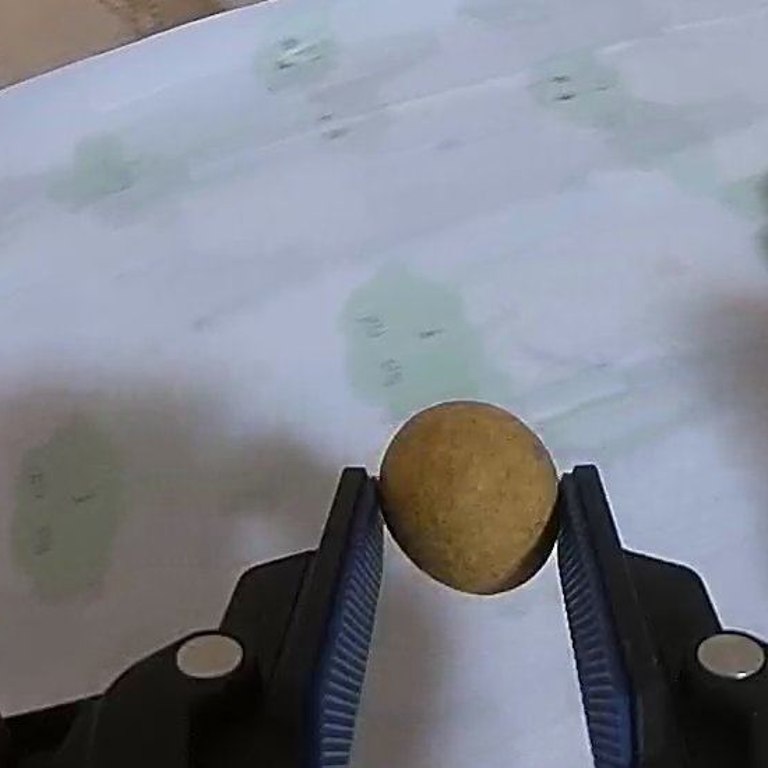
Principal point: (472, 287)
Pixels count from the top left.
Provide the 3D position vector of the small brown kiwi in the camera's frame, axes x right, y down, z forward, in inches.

(0.0, 1.1, 4.3)

